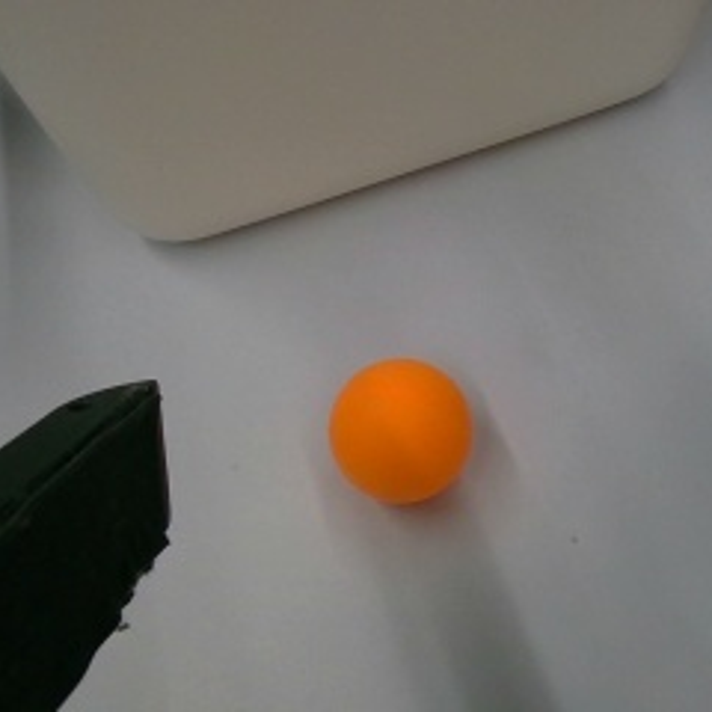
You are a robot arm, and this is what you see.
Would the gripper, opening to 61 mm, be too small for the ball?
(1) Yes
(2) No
(2) No
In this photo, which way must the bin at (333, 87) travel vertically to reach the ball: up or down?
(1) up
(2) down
(2) down
